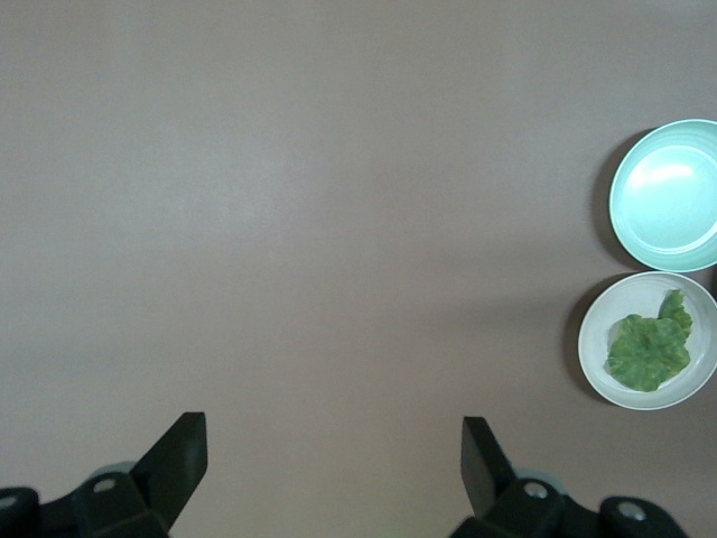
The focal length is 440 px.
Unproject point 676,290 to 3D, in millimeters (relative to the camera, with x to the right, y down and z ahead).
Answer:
(431, 23, 590)

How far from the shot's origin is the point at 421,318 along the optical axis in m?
0.619

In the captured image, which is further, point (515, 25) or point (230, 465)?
point (230, 465)

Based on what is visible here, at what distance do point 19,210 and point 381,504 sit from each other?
68.1 cm

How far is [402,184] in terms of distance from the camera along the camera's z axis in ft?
1.946

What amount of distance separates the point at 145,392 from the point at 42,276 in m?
0.224

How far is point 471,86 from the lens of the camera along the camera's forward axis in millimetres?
574

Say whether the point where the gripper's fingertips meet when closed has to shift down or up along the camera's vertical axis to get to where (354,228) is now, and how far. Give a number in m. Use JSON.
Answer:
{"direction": "up", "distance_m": 0.125}

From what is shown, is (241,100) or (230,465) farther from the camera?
(230,465)

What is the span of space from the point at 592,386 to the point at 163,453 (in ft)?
2.123

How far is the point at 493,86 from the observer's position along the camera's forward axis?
1.880ft

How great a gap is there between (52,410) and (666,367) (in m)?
0.900

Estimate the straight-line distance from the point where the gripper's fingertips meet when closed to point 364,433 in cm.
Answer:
51.1

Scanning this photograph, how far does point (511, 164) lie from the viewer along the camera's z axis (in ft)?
1.924

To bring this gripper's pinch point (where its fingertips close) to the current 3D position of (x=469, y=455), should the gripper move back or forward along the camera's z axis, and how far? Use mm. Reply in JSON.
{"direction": "back", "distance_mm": 28}

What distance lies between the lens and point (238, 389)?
0.639 metres

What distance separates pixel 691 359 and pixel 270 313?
59.7 cm

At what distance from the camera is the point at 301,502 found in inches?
26.05

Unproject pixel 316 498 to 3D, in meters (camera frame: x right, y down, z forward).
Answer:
(-0.070, 0.343, 0.660)

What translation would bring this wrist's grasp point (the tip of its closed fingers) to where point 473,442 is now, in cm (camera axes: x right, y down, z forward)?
(4.4, -1.1, -3.2)

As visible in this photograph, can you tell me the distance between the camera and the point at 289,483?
658 mm

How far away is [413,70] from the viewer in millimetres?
572

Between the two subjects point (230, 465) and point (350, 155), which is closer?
point (350, 155)

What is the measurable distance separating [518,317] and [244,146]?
450mm

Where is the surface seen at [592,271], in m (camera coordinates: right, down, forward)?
(0.322, -0.003, 0.605)
